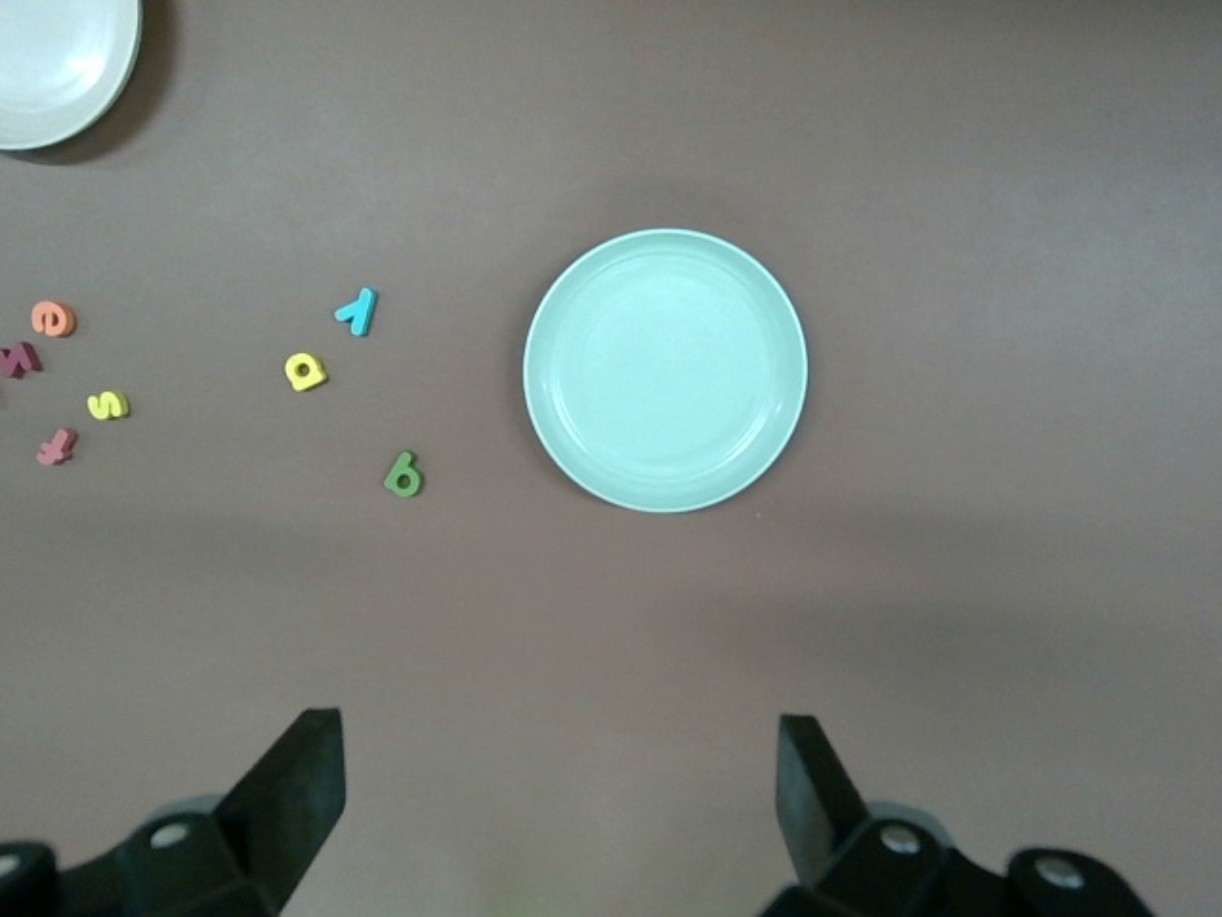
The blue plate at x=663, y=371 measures twenty centimetres across.
